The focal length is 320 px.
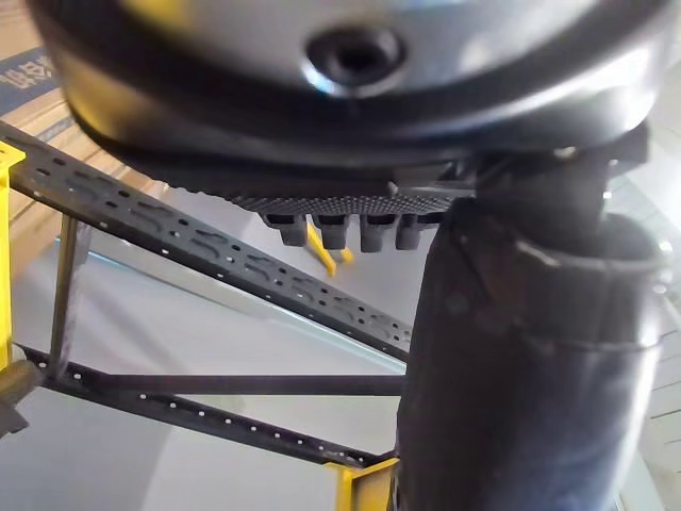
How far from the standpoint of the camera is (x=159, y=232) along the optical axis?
1.012 ft

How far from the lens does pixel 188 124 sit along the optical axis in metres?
0.047

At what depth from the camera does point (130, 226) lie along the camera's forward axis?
298 mm

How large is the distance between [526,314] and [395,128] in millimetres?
37

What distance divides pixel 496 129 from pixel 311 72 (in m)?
0.027

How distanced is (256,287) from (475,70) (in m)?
0.347

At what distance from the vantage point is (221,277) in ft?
1.110

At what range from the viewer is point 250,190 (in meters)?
0.061

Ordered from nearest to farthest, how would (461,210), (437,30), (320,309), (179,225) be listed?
(437,30)
(461,210)
(179,225)
(320,309)

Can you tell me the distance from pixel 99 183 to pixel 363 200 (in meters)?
0.334

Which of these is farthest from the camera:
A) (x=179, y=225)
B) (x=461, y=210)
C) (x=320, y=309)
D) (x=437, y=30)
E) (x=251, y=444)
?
(x=251, y=444)

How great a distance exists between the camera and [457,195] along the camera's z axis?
0.061 metres

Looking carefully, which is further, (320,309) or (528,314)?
(320,309)

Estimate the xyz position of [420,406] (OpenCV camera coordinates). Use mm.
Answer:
(14, 29, 71)

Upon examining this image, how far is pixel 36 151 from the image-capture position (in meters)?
0.274

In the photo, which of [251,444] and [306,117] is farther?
[251,444]

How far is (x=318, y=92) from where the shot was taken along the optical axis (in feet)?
0.146

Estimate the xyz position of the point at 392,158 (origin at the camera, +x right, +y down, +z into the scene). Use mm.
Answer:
(6, -18, 51)

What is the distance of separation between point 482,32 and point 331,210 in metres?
0.046

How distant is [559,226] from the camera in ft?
0.175

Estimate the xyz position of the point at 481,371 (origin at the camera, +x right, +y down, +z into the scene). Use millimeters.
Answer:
(23, 18, 60)

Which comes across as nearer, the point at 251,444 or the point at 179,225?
the point at 179,225
